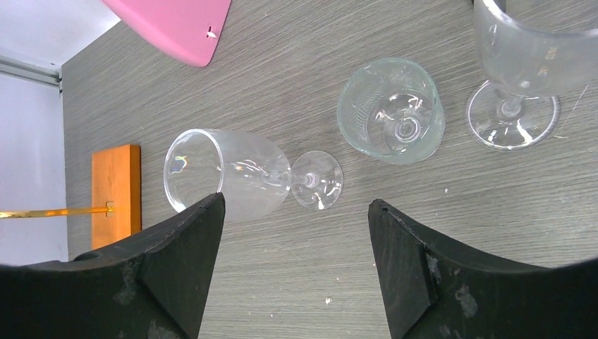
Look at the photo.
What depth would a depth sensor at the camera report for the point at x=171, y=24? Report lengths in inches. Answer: It's 15.2in away.
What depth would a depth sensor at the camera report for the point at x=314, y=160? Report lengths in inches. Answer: It's 13.9in away.
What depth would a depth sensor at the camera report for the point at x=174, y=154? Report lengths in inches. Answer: It's 8.3in away.
